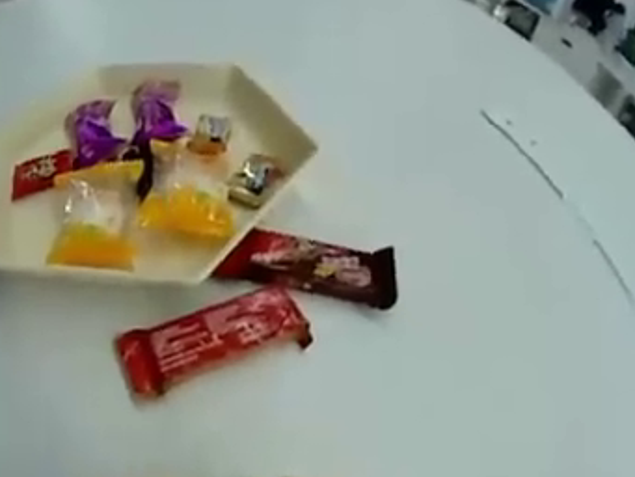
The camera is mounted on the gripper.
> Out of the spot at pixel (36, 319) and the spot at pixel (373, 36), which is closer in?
The spot at pixel (36, 319)
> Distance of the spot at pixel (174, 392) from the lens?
157 mm
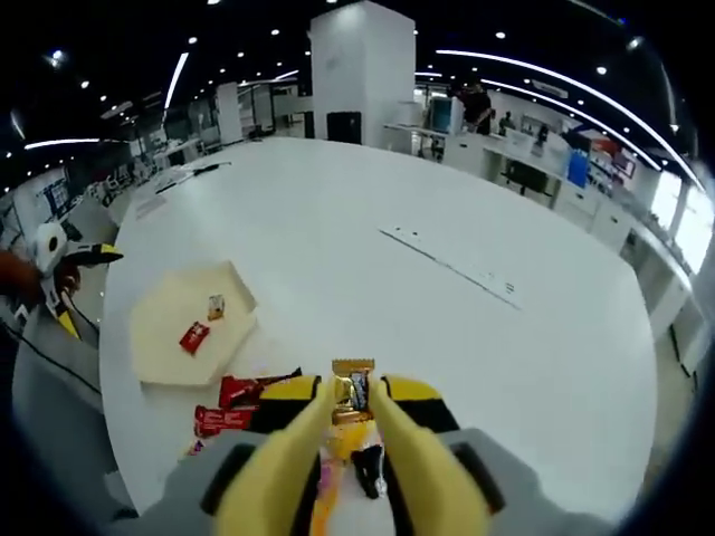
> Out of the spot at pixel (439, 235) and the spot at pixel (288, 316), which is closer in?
The spot at pixel (288, 316)
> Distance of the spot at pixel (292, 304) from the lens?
307 mm
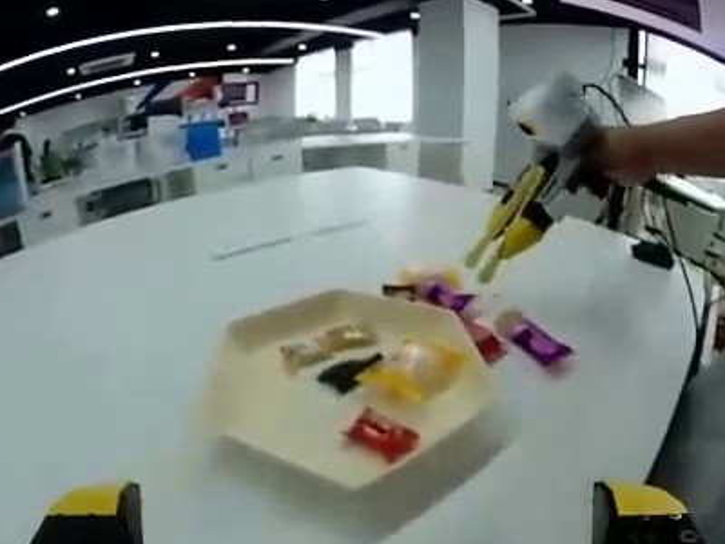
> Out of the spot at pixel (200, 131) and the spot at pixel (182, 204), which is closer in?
The spot at pixel (182, 204)
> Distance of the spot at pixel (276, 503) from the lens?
188 mm
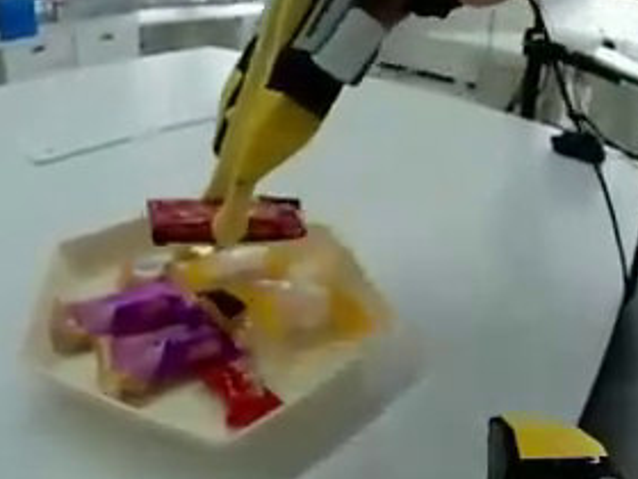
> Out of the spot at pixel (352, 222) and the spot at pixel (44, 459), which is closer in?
The spot at pixel (44, 459)
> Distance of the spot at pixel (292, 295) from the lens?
277 mm
